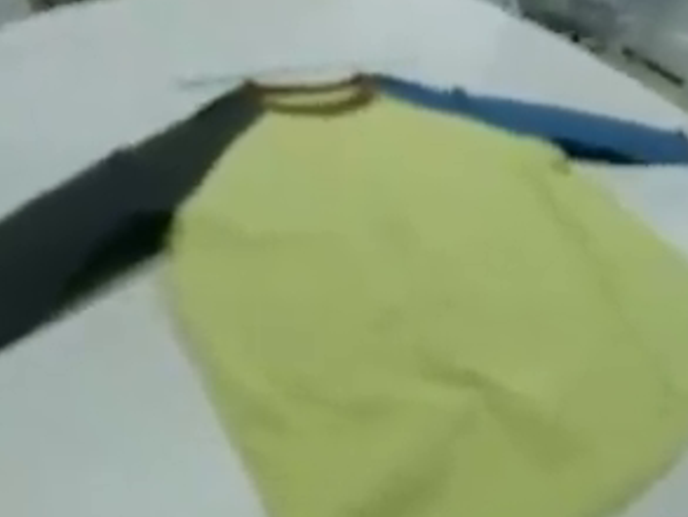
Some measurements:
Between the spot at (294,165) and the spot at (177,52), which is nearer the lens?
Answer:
The spot at (294,165) is in front.
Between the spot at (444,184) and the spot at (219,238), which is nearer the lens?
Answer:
The spot at (219,238) is in front.
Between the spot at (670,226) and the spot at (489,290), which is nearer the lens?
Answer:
The spot at (489,290) is in front.
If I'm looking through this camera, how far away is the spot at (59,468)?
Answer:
17.9 centimetres or so.
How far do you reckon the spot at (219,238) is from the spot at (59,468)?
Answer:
My estimate is 16.0 centimetres.
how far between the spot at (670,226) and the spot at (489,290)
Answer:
About 23.1 centimetres apart.
